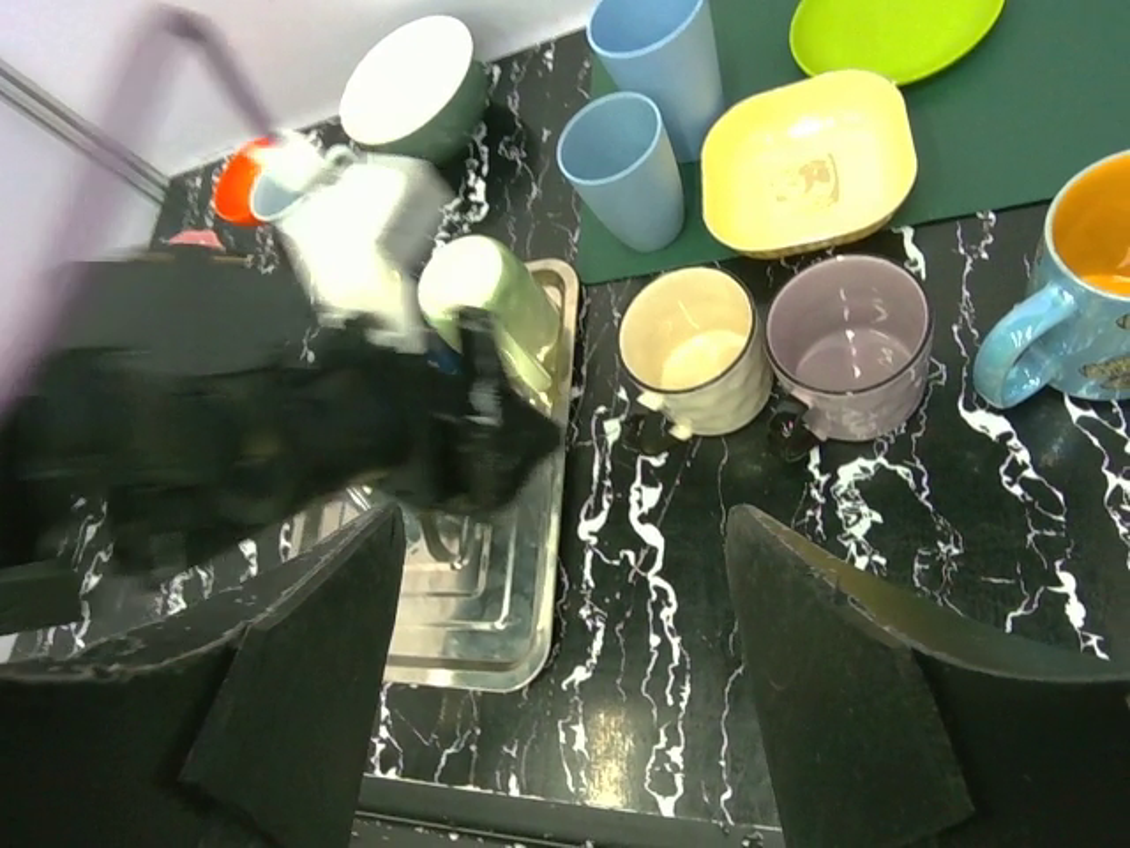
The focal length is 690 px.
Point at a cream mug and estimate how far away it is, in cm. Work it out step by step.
Position in the image: (693, 334)
Opposite edges: (674, 272), (704, 436)
Size in pixels = sqrt((704 - 674)^2 + (436 - 272)^2) = 167 px
Actual size ≈ 11.0 cm
Depth = focal length * actual size / size in pixels = 690 * 11.0 / 167 = 45.4 cm
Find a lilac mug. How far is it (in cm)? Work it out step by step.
Position in the image: (850, 327)
Opposite edges: (847, 257), (854, 440)
Size in pixels = sqrt((854 - 847)^2 + (440 - 257)^2) = 183 px
Actual size ≈ 11.2 cm
Depth = focal length * actual size / size in pixels = 690 * 11.2 / 183 = 42.2 cm
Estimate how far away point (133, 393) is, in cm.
19.1
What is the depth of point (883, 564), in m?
0.411
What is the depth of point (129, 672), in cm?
6.4
